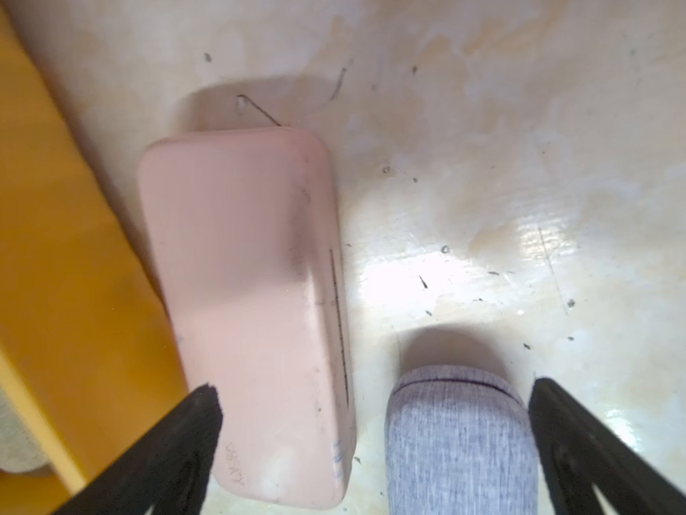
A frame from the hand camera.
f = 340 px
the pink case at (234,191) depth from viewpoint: 0.120 m
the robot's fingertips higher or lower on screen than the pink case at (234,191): lower
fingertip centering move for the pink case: left by 0.052 m and up by 0.041 m
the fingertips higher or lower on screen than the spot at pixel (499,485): higher
